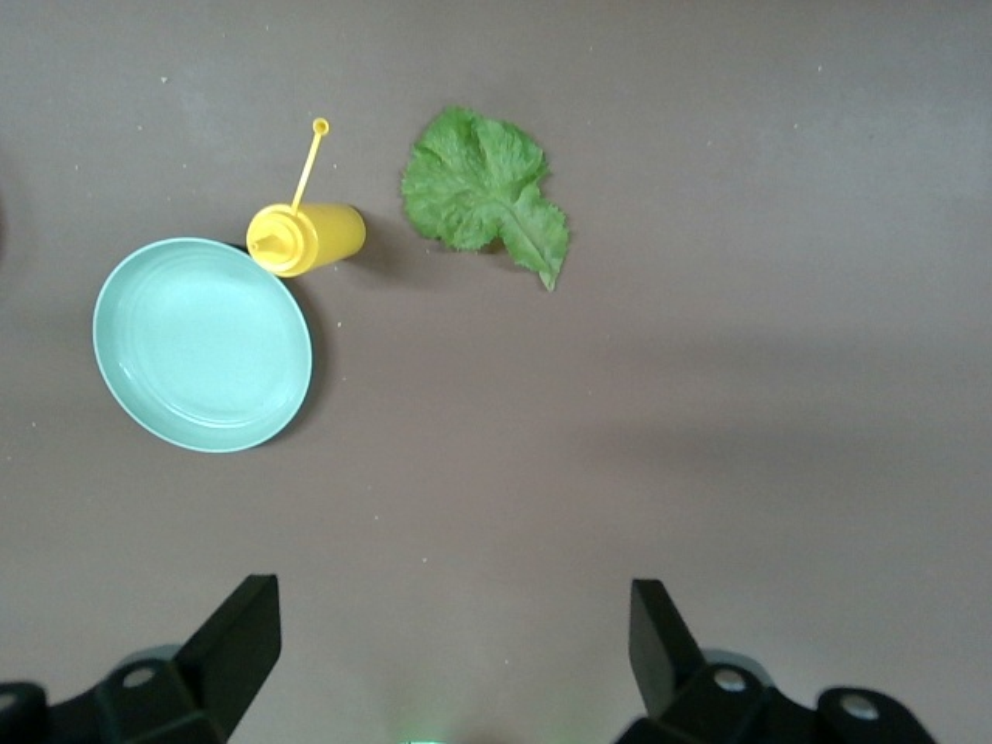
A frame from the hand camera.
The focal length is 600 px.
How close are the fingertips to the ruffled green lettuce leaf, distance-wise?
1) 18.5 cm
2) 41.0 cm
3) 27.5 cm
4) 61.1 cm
2

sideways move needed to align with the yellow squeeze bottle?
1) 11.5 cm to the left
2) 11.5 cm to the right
1

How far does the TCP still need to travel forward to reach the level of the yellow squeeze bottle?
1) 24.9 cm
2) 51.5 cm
1

